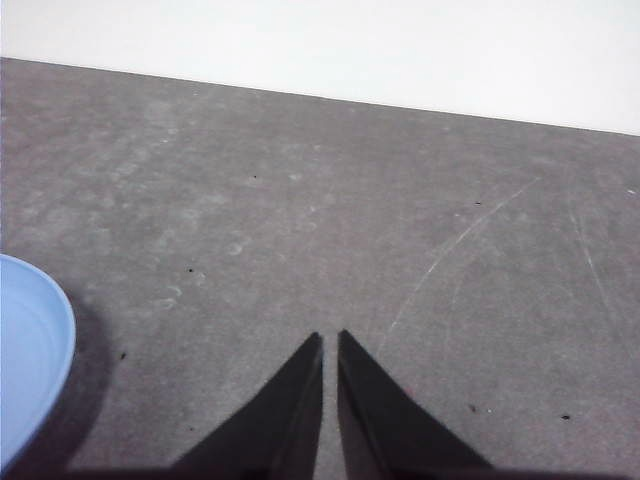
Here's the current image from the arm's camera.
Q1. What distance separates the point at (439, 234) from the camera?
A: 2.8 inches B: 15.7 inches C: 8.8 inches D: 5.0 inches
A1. B

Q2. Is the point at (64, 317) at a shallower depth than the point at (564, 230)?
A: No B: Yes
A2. B

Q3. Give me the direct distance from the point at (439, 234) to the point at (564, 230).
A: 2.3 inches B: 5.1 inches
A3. B

